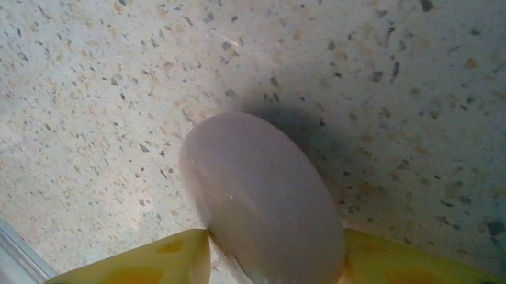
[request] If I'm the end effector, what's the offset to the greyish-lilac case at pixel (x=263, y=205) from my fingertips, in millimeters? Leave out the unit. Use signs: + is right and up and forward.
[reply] -1, 27, -15
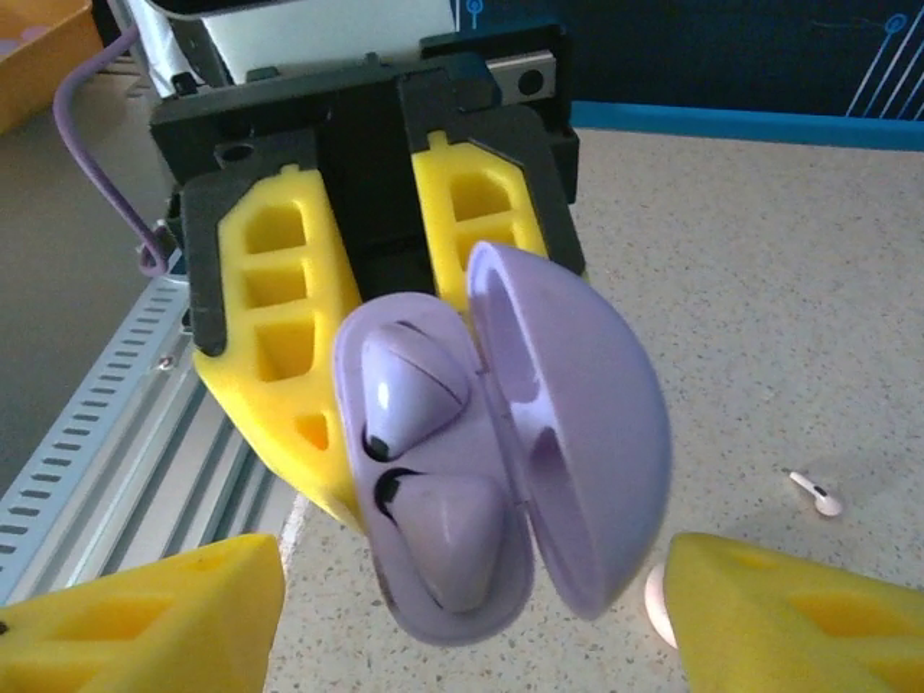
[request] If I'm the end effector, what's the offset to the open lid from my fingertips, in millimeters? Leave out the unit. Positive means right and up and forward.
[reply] 12, 37, -17
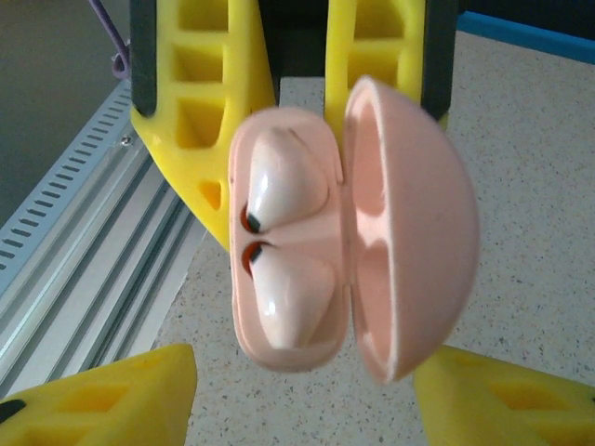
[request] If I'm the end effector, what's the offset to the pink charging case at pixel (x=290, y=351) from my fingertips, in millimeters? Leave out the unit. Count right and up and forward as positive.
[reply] -3, 27, -23
